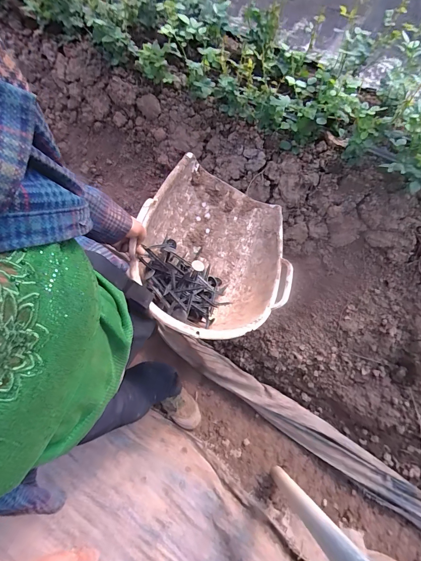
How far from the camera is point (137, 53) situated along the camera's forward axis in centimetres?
98.1

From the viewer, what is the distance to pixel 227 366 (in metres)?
1.157

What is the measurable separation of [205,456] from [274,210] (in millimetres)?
867

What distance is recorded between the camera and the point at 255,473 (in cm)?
108.5

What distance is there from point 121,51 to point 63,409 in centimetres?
120.0

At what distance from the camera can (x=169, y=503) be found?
940mm

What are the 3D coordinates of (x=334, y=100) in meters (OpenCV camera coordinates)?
(0.353, -0.513, 0.842)

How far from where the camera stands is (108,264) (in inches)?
19.13

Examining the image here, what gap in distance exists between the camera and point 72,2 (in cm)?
104.4

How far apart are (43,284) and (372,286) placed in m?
0.998

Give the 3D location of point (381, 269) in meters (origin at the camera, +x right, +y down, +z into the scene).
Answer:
(0.552, -0.036, 0.963)

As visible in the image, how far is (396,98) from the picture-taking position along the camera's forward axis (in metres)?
0.954

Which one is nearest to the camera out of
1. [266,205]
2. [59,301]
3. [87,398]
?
[59,301]

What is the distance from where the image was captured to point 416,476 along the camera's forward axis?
1.040m

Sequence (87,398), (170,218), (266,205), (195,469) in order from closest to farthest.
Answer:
(87,398)
(170,218)
(266,205)
(195,469)

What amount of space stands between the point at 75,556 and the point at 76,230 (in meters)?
0.456

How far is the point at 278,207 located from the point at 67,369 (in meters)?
0.724

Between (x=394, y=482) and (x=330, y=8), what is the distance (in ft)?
7.075

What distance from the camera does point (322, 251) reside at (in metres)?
1.013

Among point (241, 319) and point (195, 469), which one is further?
point (195, 469)

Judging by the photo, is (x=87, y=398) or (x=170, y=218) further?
(x=170, y=218)

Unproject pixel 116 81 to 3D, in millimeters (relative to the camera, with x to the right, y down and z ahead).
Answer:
(-340, -718, 1070)

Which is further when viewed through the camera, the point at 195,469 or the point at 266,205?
the point at 195,469
